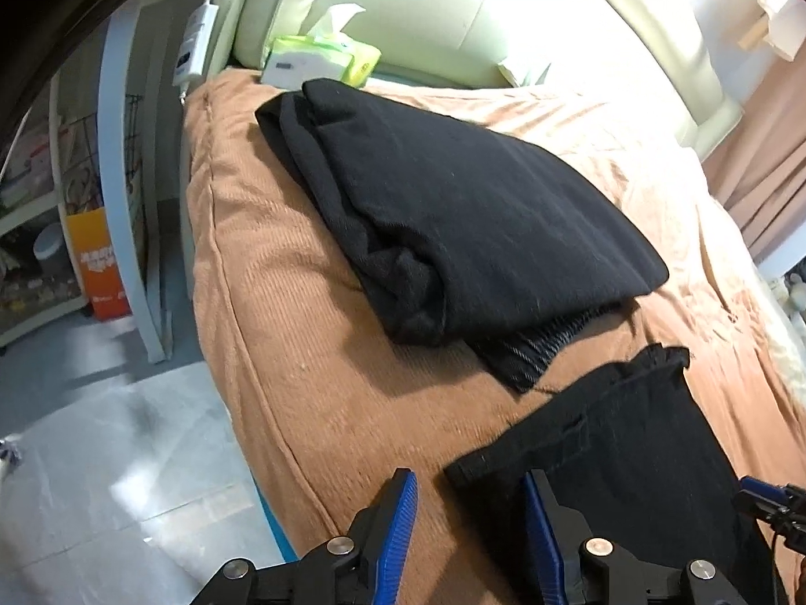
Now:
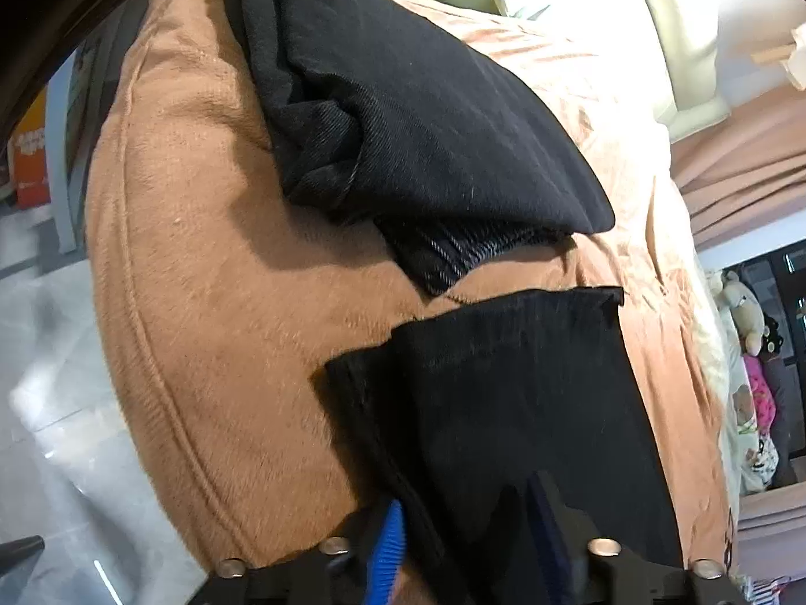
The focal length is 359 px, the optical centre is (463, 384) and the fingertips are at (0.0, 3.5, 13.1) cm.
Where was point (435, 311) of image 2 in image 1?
[527, 406]
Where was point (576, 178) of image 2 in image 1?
[624, 241]
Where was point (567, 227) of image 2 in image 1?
[627, 296]
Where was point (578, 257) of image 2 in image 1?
[643, 316]
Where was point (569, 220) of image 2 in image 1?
[626, 291]
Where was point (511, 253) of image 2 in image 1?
[582, 333]
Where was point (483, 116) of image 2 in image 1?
[529, 210]
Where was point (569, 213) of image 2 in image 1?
[625, 285]
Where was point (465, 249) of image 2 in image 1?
[541, 347]
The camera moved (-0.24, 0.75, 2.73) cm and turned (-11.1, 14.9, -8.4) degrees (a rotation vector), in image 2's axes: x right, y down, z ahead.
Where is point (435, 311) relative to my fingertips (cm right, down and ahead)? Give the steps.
Match in image 1: (527, 406)
Lens distortion: too large to triangulate
Depth by eye ≈ 14.1 cm
Right of the camera = (x - centre x) · depth / focal length = (435 - 463) · 14.1 / 359 = -1.1 cm
Down from the camera = (y - centre y) · depth / focal length = (311 - 384) · 14.1 / 359 = -2.9 cm
From the fingertips = (right, down, depth) - fingertips = (-1.1, -2.9, 14.1) - (0.0, 3.5, 13.1) = (-1.1, -6.4, 1.0) cm
Between the fingers? no
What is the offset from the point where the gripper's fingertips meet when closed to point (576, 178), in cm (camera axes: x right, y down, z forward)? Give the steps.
Match in image 1: (624, 241)
Lens distortion: too large to triangulate
Depth by eye ≈ 24.1 cm
Right of the camera ≈ 9.1 cm
Down from the camera ≈ -16.4 cm
From the fingertips = (right, down, depth) - fingertips = (9.1, -16.4, 24.1) - (0.0, 3.5, 13.1) = (9.1, -19.9, 11.0) cm
Between the fingers? no
